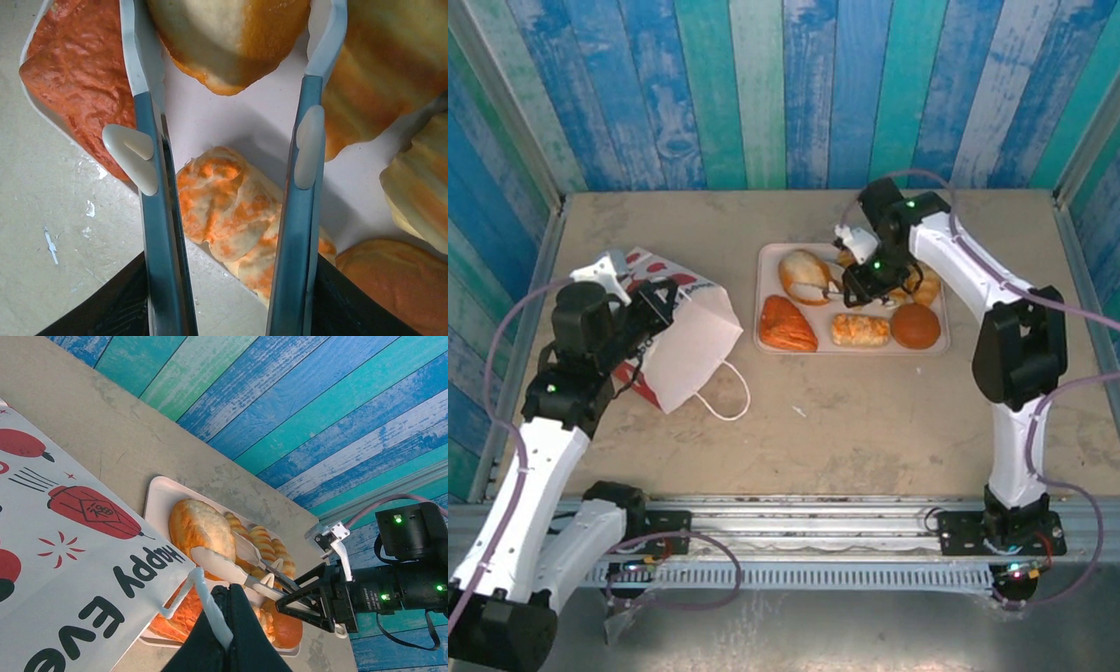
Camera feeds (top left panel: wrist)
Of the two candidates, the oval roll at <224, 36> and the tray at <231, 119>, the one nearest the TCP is the oval roll.
